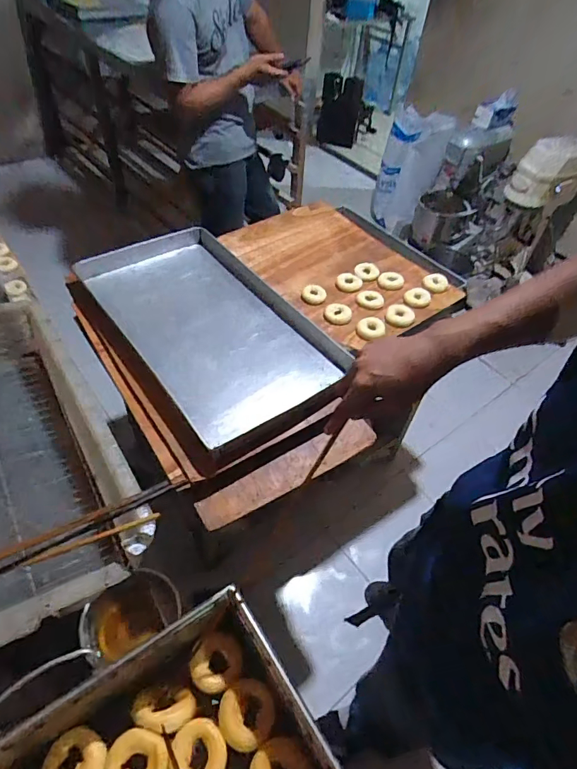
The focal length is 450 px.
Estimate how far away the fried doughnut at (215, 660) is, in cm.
65.7
